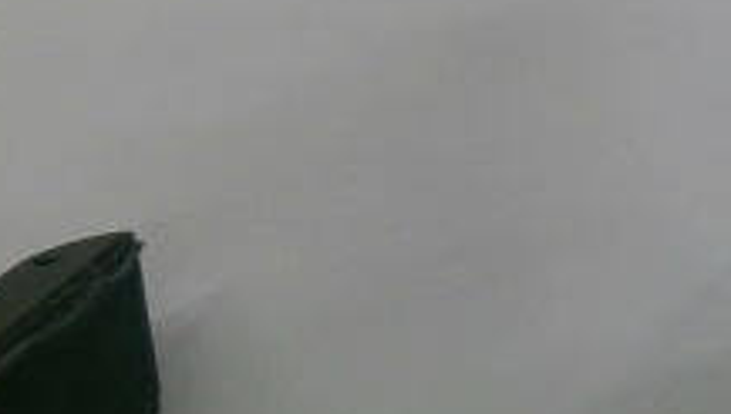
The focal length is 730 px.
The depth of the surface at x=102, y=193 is 126 millimetres.
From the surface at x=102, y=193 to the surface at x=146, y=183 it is 7 millimetres.
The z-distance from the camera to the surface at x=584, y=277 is 112 millimetres.
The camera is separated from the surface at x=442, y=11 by 136 millimetres.
